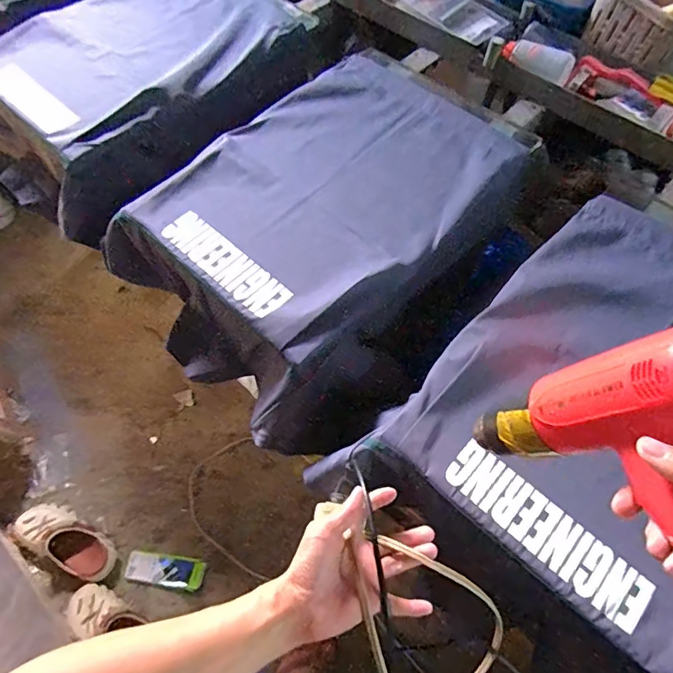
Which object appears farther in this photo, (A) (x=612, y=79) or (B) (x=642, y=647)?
(A) (x=612, y=79)

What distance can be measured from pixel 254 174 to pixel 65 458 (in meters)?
1.180

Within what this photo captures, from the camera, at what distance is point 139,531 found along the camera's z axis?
4.618 feet

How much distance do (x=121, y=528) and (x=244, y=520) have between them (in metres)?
0.353

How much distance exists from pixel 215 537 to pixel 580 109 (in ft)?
4.551

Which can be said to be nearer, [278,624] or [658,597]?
[278,624]

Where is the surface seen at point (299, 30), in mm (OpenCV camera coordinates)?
(-82, -685, 1090)

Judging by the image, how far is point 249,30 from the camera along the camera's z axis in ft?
3.603

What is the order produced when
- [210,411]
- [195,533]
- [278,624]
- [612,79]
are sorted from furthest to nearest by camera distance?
1. [210,411]
2. [195,533]
3. [612,79]
4. [278,624]

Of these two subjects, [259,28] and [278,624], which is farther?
[259,28]

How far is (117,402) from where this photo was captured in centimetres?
164.0

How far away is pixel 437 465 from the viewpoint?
581 millimetres

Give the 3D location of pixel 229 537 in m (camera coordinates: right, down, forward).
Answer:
(-0.307, 0.576, 1.397)

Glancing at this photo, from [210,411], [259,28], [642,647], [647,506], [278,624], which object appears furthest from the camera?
[210,411]

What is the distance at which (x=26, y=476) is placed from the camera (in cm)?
152.2

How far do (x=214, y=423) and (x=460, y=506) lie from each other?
1.150 meters

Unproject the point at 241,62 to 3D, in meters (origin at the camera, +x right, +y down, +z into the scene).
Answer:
(-0.198, -0.573, 1.018)

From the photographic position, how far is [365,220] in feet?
2.652

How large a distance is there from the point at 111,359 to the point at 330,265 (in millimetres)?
1279

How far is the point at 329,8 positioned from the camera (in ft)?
3.745

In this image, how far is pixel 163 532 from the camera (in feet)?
4.622

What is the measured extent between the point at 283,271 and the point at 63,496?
1.161 metres

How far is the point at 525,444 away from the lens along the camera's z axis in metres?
0.431
